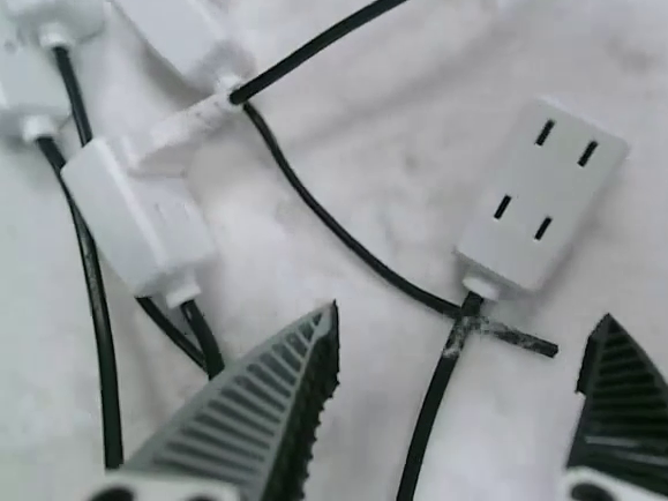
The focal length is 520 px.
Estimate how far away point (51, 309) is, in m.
0.20
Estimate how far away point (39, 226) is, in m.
0.20
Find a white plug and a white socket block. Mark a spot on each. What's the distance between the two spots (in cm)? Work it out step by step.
White plug: at (557, 163), depth ≈ 13.6 cm
White socket block: at (147, 224), depth ≈ 15.5 cm
Difference across the image ≈ 11.6 cm
Depth difference = 15.5 - 13.6 = 1.9 cm
Straight-line distance = √(difference across the image² + depth difference²) = √(11.6² + 1.9²) = 11.8 cm
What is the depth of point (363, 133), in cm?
16.8
